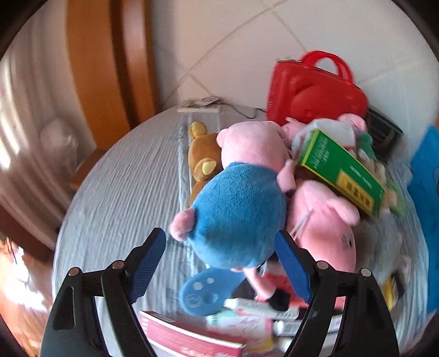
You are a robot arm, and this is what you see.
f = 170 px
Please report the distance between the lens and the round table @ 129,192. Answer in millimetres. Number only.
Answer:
340
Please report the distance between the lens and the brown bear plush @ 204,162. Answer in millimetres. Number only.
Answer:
220
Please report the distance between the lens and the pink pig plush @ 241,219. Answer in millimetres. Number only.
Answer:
129
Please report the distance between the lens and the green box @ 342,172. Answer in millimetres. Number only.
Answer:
164
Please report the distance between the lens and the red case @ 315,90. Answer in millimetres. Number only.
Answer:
320
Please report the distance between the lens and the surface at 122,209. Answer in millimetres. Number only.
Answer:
311
